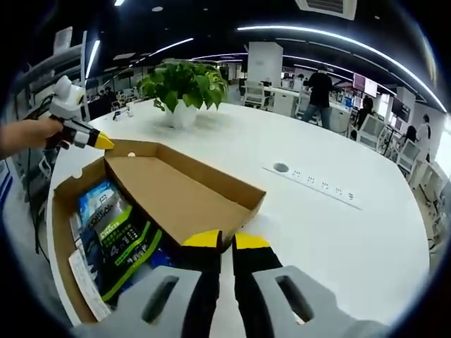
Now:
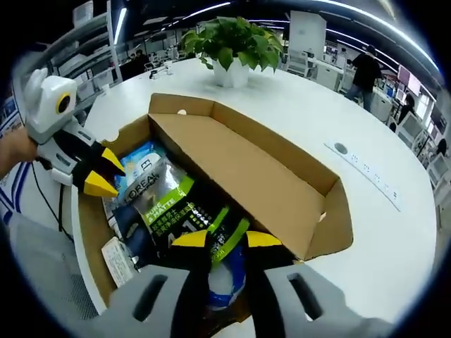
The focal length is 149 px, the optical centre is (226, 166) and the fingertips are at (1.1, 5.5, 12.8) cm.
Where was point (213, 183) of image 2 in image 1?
[144, 211]
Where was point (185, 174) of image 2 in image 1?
[128, 204]
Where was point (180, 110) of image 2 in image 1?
[129, 153]
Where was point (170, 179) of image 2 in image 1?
[119, 208]
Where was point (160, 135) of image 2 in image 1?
[113, 175]
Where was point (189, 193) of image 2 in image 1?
[128, 217]
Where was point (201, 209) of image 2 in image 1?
[135, 227]
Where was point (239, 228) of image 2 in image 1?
[155, 239]
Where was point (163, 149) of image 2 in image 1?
[116, 186]
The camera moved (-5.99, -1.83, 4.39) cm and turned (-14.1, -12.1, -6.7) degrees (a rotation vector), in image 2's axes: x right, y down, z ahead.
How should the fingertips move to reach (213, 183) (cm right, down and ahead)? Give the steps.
In image 1: (144, 211)
Lens distortion: too large to triangulate
Depth: about 13.4 cm
Right of the camera = (x - centre x) * depth / focal length = (213 - 226) * 13.4 / 149 = -1.2 cm
Down from the camera = (y - centre y) * depth / focal length = (183 - 166) * 13.4 / 149 = 1.5 cm
Offset = (right, down, depth) - fingertips = (-1.2, 1.5, 13.4) - (1.1, 5.5, 12.8) = (-2.3, -4.0, 0.6) cm
Is that point where the fingertips would close? no
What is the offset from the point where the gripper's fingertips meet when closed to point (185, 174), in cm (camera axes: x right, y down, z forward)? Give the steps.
In image 1: (128, 204)
Lens distortion: too large to triangulate
Depth: about 17.2 cm
Right of the camera = (x - centre x) * depth / focal length = (185 - 226) * 17.2 / 149 = -4.7 cm
Down from the camera = (y - centre y) * depth / focal length = (174 - 166) * 17.2 / 149 = 0.9 cm
Offset = (right, down, depth) - fingertips = (-4.7, 0.9, 17.2) - (1.1, 5.5, 12.8) = (-5.8, -4.6, 4.4) cm
Is that point where the fingertips would close? no
